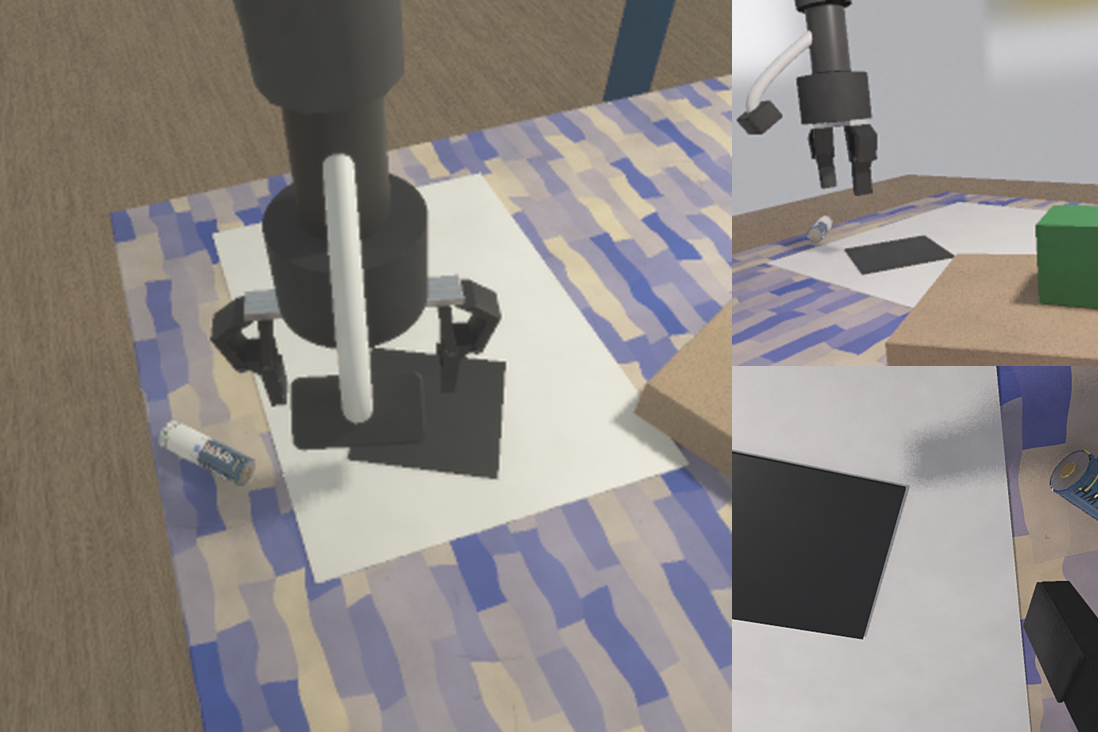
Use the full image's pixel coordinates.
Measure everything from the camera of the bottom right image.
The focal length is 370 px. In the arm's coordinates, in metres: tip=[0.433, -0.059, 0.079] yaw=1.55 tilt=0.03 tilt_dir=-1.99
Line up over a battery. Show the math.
Battery: pixel (1095, 491)
Where the gripper would land: (877, 497)
Offset right in the image ≈ 0.092 m
Offset up in the image ≈ 0.012 m
Image right, in the arm's axes = (cos(yaw), sin(yaw)) = (cos(1.55), sin(1.55)) = (0.021, 1.000)
Image up, in the arm's axes = (-sin(yaw), cos(yaw)) = (-1.000, 0.021)
Move = offset right · image right + offset up · image up = 0.092 · (0.021, 1.000) + 0.012 · (-1.000, 0.021) = (-0.010, 0.092) m
Goal = tip + move = (0.433, -0.059) + (-0.010, 0.092) = (0.423, 0.033) m
Distance to move = √((-0.010)² + 0.092²) = 0.093 m
Already lined up (within 0.02 m)? 0.093 ≥ 0.02, so no
